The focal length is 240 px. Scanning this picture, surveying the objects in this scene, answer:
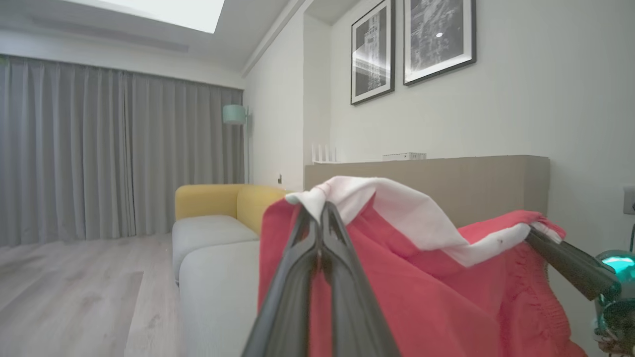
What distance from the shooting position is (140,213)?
3069mm

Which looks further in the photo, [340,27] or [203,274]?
[340,27]

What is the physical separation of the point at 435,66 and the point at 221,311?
153.3 cm

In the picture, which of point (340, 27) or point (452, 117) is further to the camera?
point (340, 27)

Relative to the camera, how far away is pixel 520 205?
0.775 metres

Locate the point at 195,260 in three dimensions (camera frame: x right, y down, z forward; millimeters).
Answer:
(-656, 378, 1288)

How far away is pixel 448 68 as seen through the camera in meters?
1.248

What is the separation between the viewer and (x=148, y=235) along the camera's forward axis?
303.2cm

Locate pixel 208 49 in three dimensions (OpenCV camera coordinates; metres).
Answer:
(-1.421, -1.823, 3.085)

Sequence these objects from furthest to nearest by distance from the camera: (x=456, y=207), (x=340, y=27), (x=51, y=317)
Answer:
(x=340, y=27)
(x=51, y=317)
(x=456, y=207)

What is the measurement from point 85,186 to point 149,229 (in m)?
0.865

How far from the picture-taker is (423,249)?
153 millimetres

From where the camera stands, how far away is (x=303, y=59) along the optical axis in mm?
2029

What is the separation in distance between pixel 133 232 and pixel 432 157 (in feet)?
11.510

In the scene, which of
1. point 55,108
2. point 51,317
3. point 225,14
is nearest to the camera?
point 51,317

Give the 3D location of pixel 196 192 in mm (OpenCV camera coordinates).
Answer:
(-1306, 32, 2604)

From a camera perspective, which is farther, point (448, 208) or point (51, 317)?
point (51, 317)

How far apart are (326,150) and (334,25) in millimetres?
1096

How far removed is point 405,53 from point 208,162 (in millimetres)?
2959

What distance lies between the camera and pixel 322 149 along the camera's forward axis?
7.054 ft

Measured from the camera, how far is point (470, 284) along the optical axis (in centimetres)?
16.9

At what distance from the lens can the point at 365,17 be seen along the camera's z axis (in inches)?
68.45

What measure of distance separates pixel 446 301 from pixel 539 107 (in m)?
1.241
